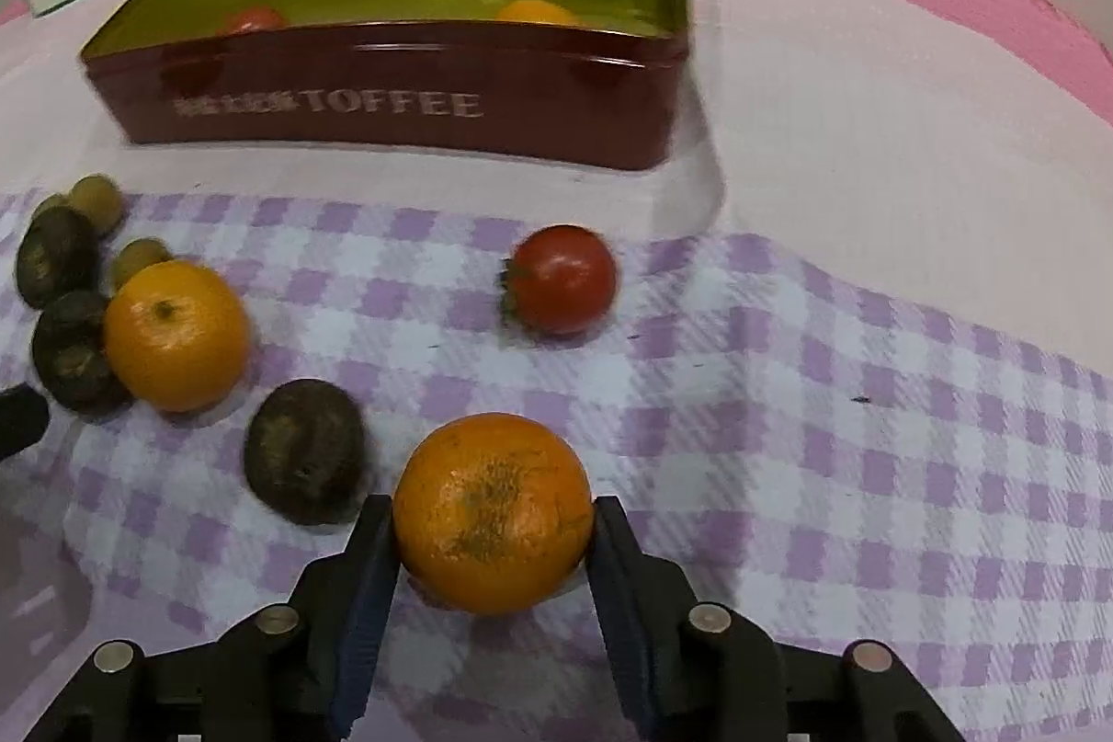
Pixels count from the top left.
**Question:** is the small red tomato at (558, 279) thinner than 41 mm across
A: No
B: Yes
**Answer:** B

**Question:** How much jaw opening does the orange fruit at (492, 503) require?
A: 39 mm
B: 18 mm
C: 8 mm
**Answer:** A

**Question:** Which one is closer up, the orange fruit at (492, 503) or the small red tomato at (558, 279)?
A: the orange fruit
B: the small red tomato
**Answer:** A

